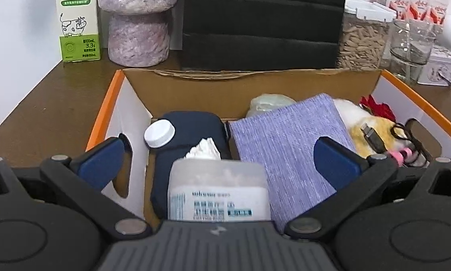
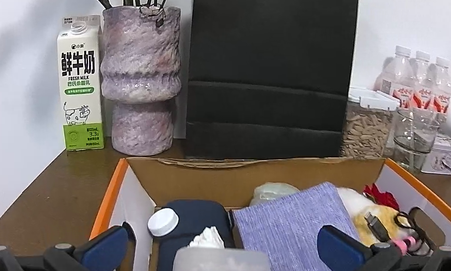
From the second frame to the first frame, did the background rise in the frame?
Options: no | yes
yes
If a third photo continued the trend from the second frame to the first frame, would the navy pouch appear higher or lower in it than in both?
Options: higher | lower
higher
